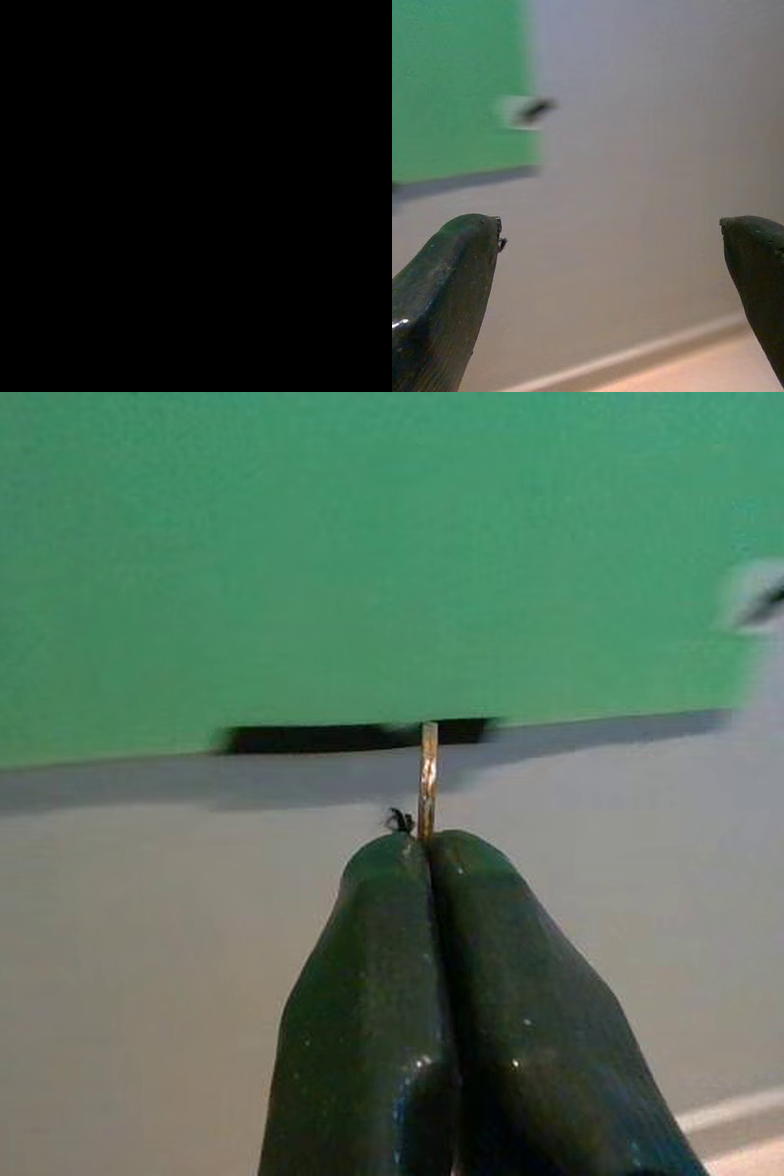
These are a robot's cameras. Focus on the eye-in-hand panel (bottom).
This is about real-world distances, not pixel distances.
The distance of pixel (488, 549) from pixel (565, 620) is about 6.6 cm.
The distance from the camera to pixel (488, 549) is 35.0 cm.
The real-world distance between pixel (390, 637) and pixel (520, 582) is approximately 7.8 cm.
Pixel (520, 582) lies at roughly 36.4 cm from the camera.
